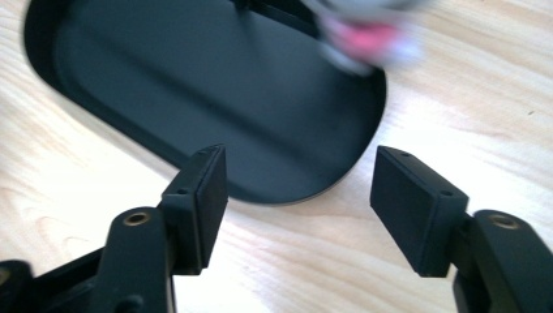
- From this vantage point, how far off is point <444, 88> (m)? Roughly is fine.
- About 0.21 m
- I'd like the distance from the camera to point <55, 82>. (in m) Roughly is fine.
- About 0.24 m
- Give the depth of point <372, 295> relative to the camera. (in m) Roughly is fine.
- About 0.18 m
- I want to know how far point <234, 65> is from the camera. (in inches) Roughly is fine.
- About 9 in
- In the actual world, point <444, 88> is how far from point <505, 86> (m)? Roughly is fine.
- About 0.04 m
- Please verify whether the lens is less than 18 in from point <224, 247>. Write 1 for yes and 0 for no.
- 1
